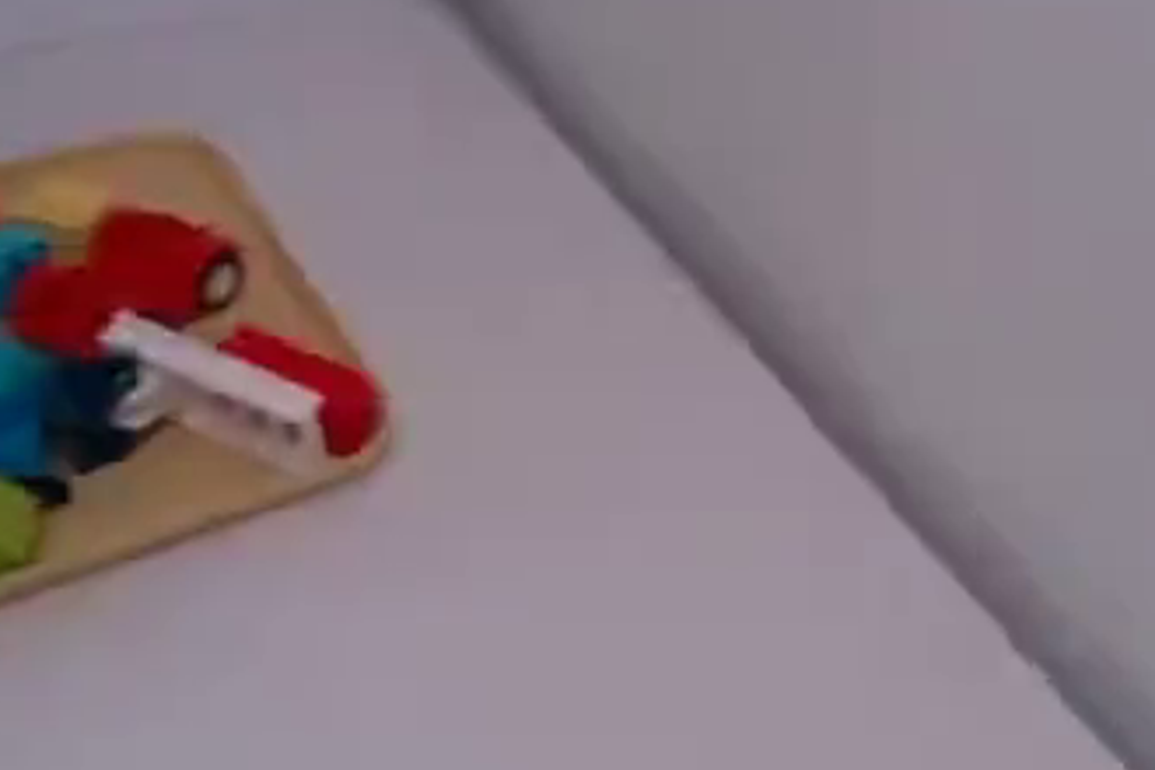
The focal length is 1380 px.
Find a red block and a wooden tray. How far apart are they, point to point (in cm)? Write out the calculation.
Red block: at (351, 414), depth ~ 55.6 cm
Wooden tray: at (180, 488), depth ~ 54.7 cm
Difference across the image ~ 7.2 cm
Depth difference = 55.6 - 54.7 = 0.9 cm
Straight-line distance = sqrt(difference across the image**2 + depth difference**2) = sqrt(7.2**2 + 0.9**2) = 7.3 cm
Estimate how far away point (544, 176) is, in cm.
74.3
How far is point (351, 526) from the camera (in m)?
0.548
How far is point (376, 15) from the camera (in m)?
0.845
